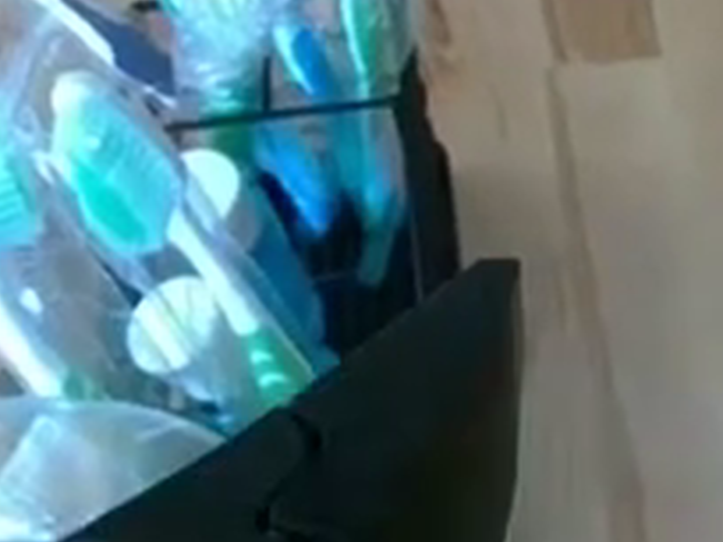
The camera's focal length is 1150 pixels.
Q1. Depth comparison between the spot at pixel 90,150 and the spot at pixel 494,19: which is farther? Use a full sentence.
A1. Comparing the spot at pixel 90,150 with the spot at pixel 494,19, the object at greater depth is the spot at pixel 494,19.

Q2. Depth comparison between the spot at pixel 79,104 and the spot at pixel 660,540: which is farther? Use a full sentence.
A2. Comparing the spot at pixel 79,104 with the spot at pixel 660,540, the object at greater depth is the spot at pixel 660,540.

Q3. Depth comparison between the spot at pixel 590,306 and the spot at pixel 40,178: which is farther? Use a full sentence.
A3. Comparing the spot at pixel 590,306 with the spot at pixel 40,178, the object at greater depth is the spot at pixel 590,306.

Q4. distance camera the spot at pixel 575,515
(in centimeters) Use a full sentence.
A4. In camera coordinates, the spot at pixel 575,515 has a depth of 33.8 centimeters.

